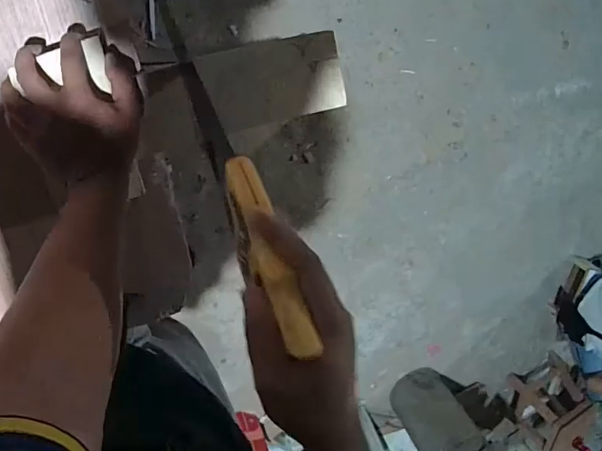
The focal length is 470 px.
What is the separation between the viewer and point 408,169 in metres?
1.615

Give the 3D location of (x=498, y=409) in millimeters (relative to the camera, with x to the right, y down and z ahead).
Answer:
(1316, 1092, 2623)

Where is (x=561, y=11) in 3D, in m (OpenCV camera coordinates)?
(1.180, -0.880, 1.633)

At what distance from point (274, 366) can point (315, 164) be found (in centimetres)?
121.5

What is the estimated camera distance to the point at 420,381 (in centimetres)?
218.6

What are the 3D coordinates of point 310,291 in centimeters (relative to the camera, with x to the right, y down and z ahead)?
(0.6, 3.9, 28.3)

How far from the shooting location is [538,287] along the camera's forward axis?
2212 millimetres

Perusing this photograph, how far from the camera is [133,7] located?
1.067m

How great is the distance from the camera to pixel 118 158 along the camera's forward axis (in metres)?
0.381

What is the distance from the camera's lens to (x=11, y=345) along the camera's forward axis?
0.730ft

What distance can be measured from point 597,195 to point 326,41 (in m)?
2.296

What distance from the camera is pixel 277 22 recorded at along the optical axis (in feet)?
4.014

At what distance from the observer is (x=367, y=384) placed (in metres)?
1.957

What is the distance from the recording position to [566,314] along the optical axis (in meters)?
2.310
